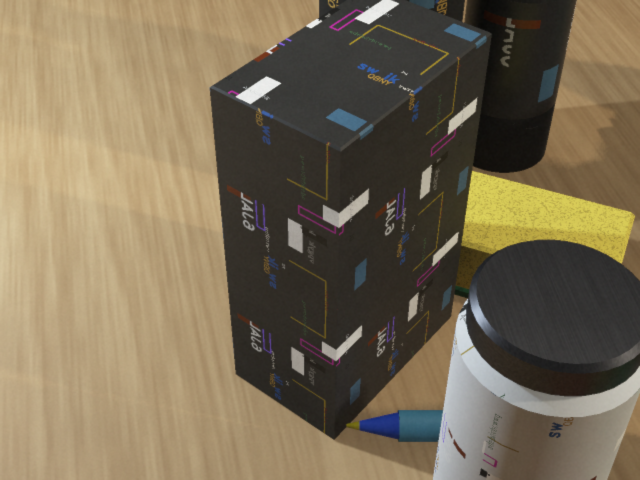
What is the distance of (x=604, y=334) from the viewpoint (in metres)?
0.29

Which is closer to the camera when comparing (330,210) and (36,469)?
(330,210)

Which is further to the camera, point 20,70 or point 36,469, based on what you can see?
point 20,70

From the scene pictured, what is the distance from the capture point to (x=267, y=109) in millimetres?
339

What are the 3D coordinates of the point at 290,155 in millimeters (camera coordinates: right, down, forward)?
(-11, -30, 342)

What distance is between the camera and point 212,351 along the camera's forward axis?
47.6cm

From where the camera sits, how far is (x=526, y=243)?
1.041 ft

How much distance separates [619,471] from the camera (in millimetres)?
426

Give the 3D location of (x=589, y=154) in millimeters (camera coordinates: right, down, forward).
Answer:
(169, -53, 594)

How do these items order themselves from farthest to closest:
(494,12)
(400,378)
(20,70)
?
(20,70) > (494,12) > (400,378)

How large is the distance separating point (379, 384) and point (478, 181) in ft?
0.43

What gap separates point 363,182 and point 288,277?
0.06 metres

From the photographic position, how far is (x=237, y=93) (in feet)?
1.14

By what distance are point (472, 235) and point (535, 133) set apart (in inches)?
4.54

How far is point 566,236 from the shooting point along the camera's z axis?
482 mm

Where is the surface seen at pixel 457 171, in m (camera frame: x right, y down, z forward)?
(0.060, -0.030, 0.413)

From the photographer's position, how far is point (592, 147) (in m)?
0.60

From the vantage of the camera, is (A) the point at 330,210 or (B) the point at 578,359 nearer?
(B) the point at 578,359

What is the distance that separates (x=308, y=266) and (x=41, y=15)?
43.8 cm

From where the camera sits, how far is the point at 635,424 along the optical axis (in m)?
0.45

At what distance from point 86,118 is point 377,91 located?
324 mm

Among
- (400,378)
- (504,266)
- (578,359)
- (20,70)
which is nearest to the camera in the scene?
(578,359)

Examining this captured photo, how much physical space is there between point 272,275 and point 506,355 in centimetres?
13.3
